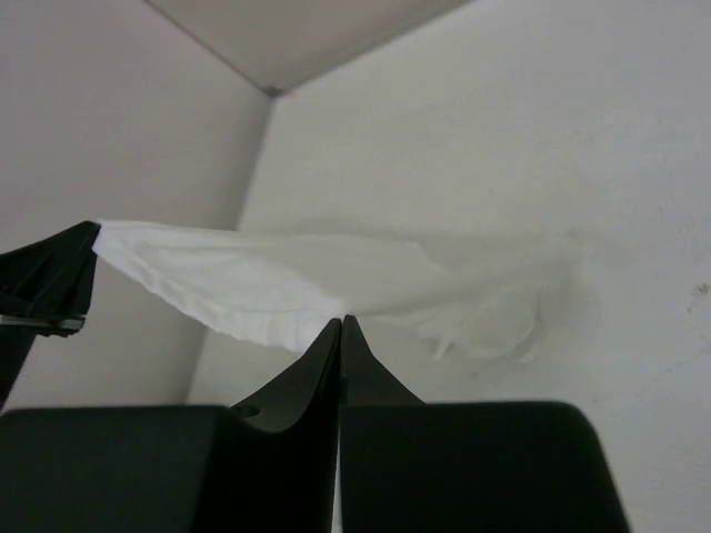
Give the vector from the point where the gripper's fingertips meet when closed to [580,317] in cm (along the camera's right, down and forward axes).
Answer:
(20.2, 2.2, 23.4)

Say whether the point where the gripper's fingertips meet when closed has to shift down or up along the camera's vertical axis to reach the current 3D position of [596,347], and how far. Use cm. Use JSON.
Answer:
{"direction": "down", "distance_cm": 4.6}

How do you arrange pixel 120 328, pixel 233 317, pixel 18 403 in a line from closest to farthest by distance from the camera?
pixel 233 317 < pixel 18 403 < pixel 120 328

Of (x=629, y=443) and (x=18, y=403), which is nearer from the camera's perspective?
(x=629, y=443)

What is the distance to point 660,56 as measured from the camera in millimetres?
411

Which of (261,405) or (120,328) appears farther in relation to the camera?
(120,328)

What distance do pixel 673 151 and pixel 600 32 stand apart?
0.574 feet

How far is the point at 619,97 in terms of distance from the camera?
0.424 metres

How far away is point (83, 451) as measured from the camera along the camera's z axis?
0.032 meters

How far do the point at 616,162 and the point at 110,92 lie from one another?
0.793 meters

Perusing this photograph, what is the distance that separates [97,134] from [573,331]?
787 mm

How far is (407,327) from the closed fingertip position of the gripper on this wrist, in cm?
35.9

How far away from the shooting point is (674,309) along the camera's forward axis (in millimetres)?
338

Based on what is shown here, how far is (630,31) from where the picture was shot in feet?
1.440

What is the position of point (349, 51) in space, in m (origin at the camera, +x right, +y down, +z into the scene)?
(-0.015, -0.398, 0.790)

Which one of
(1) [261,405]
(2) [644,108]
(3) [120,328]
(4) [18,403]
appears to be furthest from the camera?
(3) [120,328]

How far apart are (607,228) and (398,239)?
24.2cm

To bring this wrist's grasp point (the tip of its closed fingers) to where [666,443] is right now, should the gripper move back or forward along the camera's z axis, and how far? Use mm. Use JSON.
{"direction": "forward", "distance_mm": 166}

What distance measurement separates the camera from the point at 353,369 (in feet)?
0.323

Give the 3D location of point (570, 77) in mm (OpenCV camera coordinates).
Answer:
(231, -210, 469)

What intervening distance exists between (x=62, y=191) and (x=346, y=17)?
0.549 meters

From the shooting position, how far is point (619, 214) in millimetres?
389

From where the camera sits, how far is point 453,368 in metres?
0.449

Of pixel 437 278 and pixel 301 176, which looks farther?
pixel 301 176

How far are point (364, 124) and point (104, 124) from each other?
457 mm

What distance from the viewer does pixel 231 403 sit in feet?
2.247

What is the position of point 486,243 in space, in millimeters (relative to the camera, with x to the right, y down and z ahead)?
(139, -29, 471)
